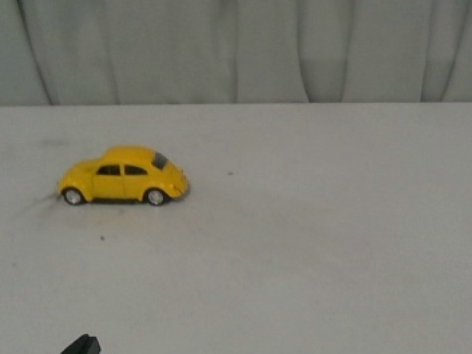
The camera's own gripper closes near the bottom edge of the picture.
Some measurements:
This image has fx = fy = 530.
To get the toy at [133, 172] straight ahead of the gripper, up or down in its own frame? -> down
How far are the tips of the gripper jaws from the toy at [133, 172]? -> 0.403 metres
